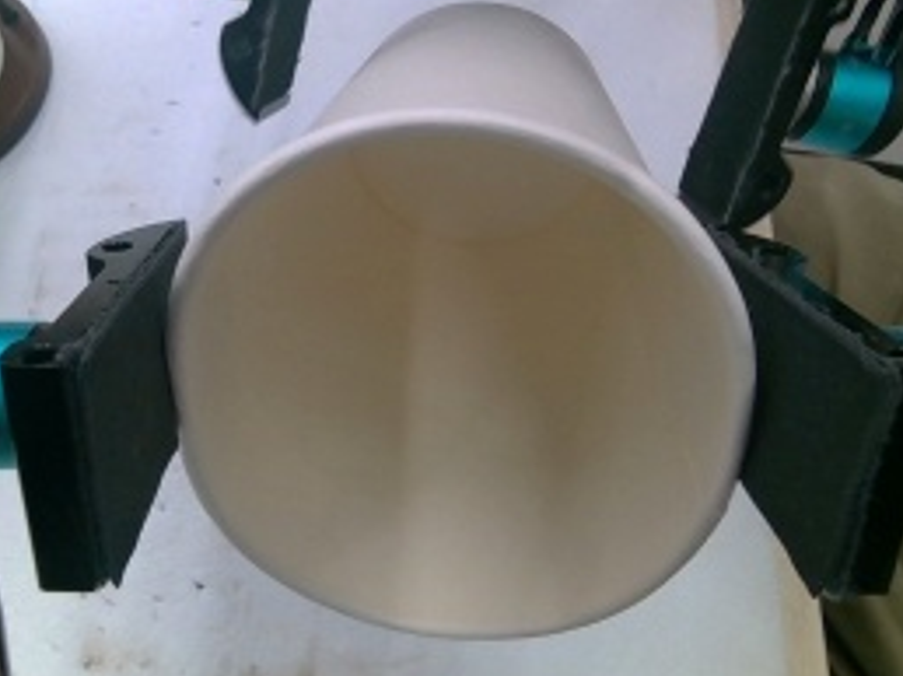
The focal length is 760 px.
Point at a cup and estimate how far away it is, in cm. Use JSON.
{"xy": [463, 348], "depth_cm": 13.5}
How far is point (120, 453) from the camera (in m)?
0.078
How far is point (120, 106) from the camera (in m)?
0.322
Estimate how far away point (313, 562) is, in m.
0.095
